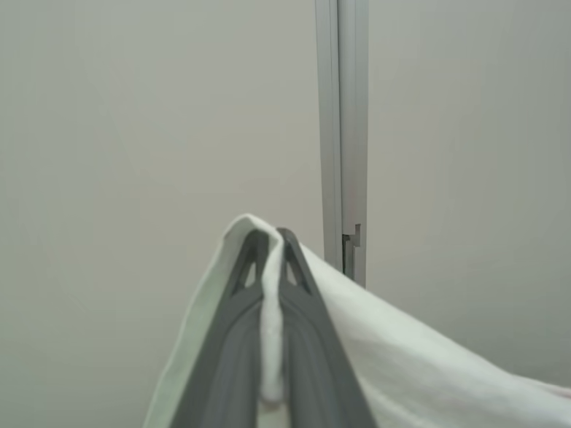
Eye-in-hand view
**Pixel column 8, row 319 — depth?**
Approximately 39.5cm.

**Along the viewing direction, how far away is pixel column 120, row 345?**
Approximately 44.2cm.

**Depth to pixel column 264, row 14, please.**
Approximately 40.2cm.

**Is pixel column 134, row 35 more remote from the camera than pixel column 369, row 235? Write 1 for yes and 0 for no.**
0

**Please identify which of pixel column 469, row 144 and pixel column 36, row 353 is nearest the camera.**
Pixel column 36, row 353.

